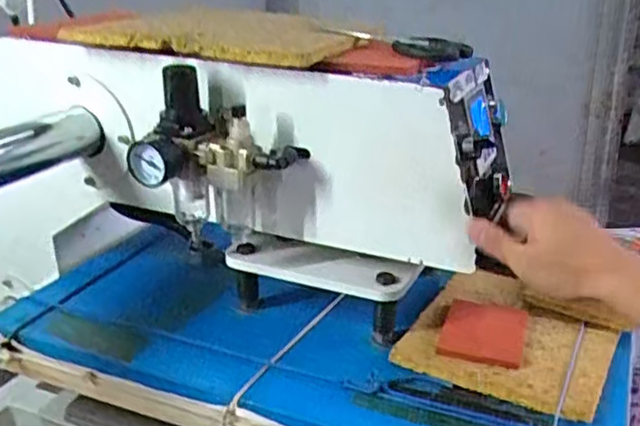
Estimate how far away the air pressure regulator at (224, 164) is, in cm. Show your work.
Edges: (163, 67), (295, 163)
True size: about 14.5 cm
Size in the image = sqrt((295 - 163)^2 + (163 - 67)^2) = 163 px
Focal length: about 650 px
Distance = focal length * true size / size in the image = 650 * 14.5 / 163 = 57.8 cm
